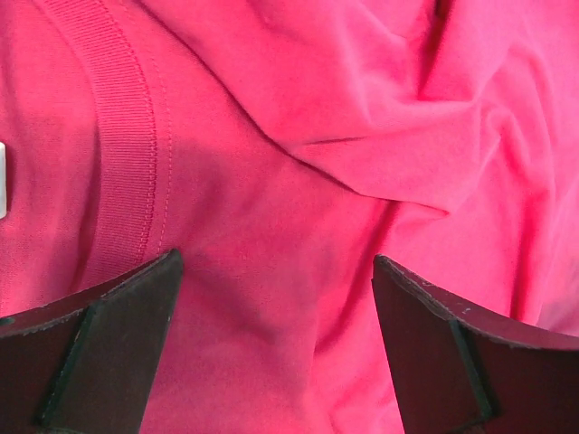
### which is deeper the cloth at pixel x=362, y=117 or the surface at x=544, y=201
The surface at x=544, y=201, I'd say.

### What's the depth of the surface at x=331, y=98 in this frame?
140 mm, roughly.

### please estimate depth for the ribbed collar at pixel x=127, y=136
It's 121 mm away.

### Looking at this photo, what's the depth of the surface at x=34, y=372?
Estimated at 66 mm.

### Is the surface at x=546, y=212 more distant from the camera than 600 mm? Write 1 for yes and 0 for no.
0

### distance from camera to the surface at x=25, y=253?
I'd estimate 121 mm.

